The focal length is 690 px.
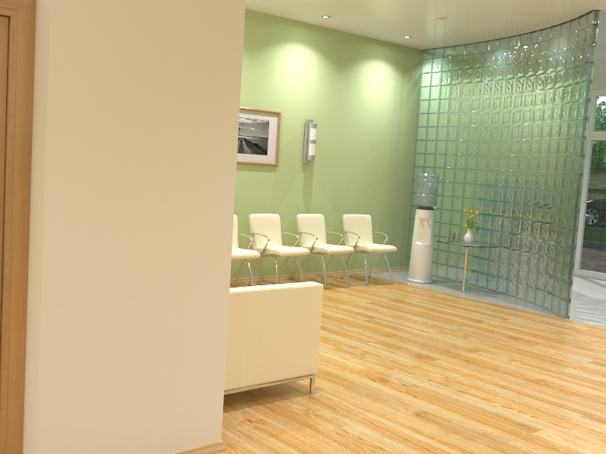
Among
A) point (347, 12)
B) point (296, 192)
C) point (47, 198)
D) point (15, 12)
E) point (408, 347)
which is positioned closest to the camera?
point (15, 12)

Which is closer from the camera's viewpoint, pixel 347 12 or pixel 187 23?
pixel 187 23

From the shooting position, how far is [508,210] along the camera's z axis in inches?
357

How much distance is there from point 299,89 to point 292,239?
197cm

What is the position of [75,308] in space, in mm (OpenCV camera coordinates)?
(-1001, 357, 2999)

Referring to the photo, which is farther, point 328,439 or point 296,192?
point 296,192

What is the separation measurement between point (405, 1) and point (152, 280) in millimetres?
5394

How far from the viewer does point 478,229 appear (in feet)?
31.4

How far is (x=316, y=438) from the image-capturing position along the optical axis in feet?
12.6

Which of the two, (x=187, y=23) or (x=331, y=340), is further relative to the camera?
(x=331, y=340)

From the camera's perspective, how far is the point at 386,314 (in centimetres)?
732

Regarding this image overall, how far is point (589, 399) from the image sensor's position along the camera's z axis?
4915 millimetres

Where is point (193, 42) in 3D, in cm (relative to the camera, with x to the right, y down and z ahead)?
(-52, -87, 324)

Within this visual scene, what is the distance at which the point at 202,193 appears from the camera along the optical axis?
336 centimetres

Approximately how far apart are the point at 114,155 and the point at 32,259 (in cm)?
57

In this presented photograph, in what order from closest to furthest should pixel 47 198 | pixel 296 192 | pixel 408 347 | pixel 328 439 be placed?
1. pixel 47 198
2. pixel 328 439
3. pixel 408 347
4. pixel 296 192

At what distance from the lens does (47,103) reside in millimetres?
2826

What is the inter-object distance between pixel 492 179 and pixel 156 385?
6.99m

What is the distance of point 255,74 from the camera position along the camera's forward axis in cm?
848

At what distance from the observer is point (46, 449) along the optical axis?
9.79ft

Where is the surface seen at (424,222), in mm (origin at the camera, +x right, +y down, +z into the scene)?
(1666, -59, 9543)

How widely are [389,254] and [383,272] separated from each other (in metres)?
0.30

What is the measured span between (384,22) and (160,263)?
248 inches
